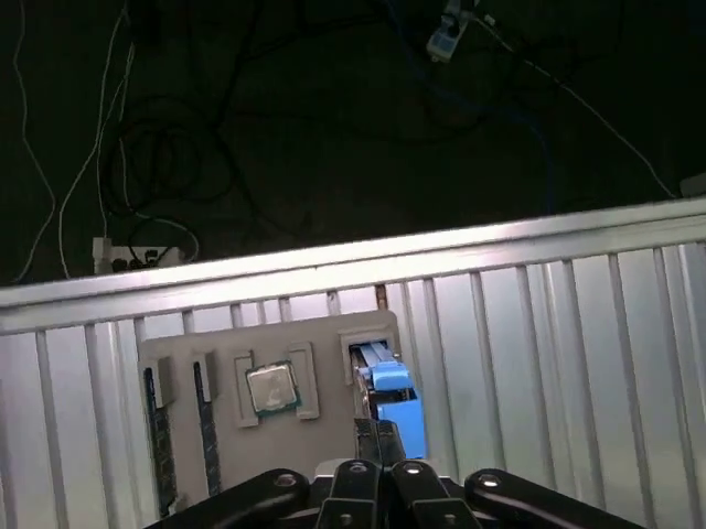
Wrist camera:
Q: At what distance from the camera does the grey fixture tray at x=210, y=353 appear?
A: around 33.5 cm
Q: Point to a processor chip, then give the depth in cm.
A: x=269, y=387, 33.5 cm
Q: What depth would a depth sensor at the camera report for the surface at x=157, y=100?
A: around 119.5 cm
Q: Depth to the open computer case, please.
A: I'd need a view that shows the open computer case, and this one doesn't.
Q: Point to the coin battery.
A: I don't see any coin battery in this image.
